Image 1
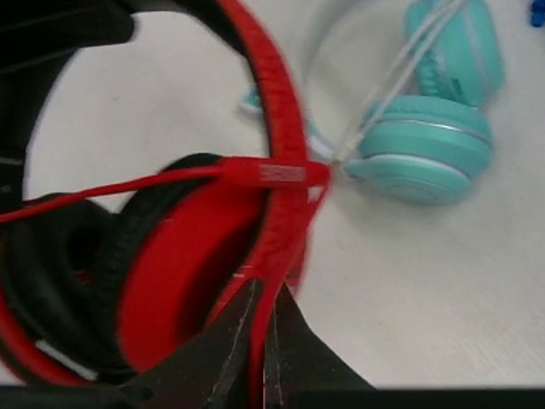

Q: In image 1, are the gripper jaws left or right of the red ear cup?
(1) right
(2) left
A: 1
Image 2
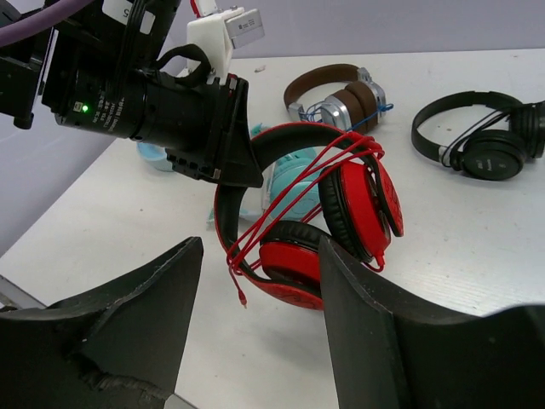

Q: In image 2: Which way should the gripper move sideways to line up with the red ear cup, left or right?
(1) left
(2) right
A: 2
